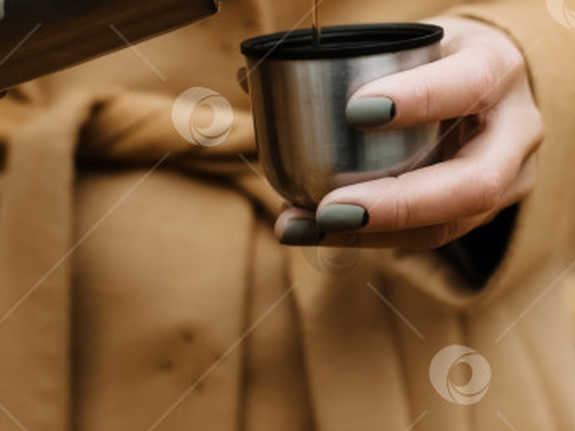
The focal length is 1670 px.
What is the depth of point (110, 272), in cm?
68.8
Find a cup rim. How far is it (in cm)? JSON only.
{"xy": [341, 42], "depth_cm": 60.7}
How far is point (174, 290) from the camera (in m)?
0.682
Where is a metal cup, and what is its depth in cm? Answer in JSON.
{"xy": [320, 103], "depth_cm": 56.1}
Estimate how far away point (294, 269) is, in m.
0.685
